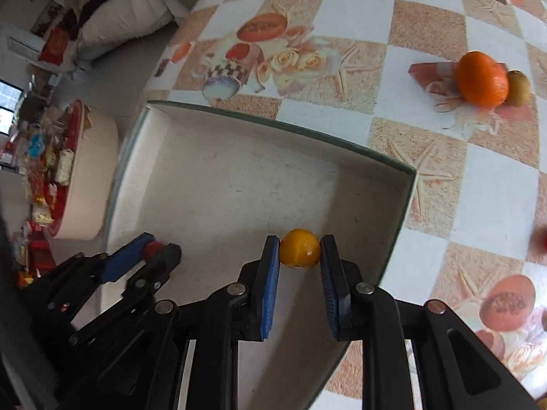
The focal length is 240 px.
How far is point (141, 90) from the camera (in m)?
1.10
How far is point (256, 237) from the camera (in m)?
0.15
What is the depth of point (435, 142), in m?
0.13
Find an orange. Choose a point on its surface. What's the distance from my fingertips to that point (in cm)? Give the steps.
Where the fingertips would meet: at (300, 249), depth ≈ 12.9 cm
Orange: at (298, 250), depth ≈ 11.2 cm
Forward = object depth − fingertip depth = 11.2 − 12.9 = -1.7 cm
Right of the fingertips ≈ -0.1 cm
Down from the fingertips ≈ -0.4 cm
Distance = √(forward² + right² + down²) = √((-1.7)² + (-0.1)² + (-0.4)²) = 1.7 cm
